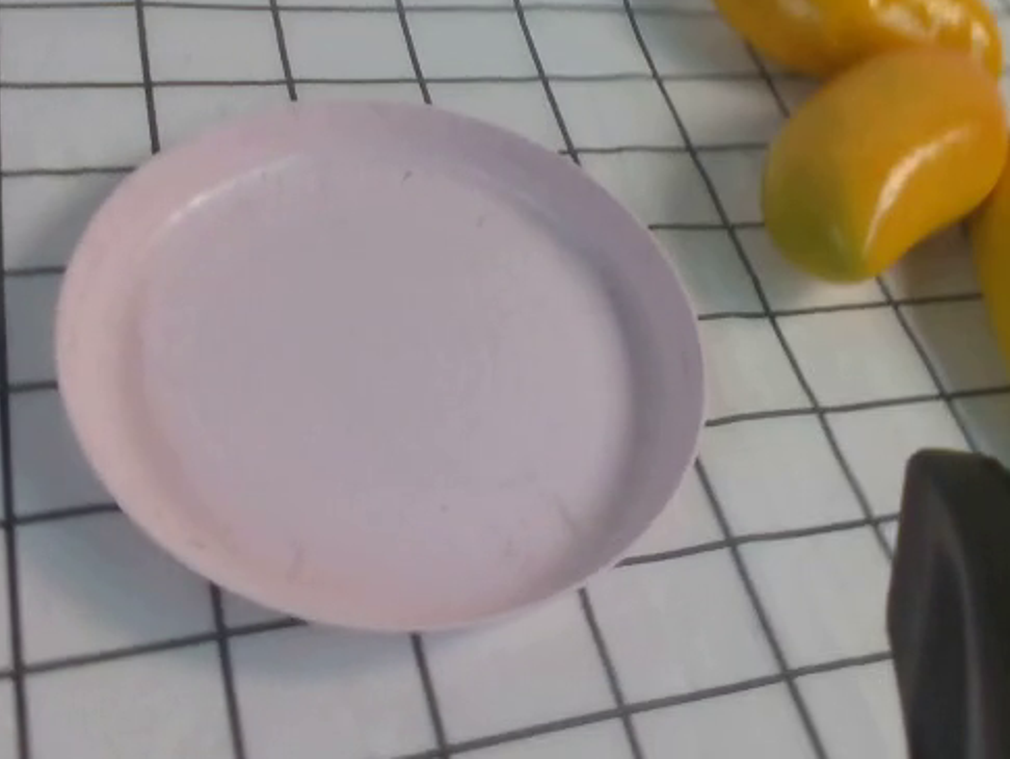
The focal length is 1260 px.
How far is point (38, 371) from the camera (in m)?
0.359
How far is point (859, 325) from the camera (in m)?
0.433
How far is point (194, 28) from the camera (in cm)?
46.1
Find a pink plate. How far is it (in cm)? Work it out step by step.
Position in the image: (375, 362)
Opposite edges: (57, 368), (701, 368)
Apparent size = 701 - 57 = 644 px
Real size ~ 18.5 cm
Depth = focal length * real size / apparent size = 1260 * 18.5 / 644 = 36.2 cm
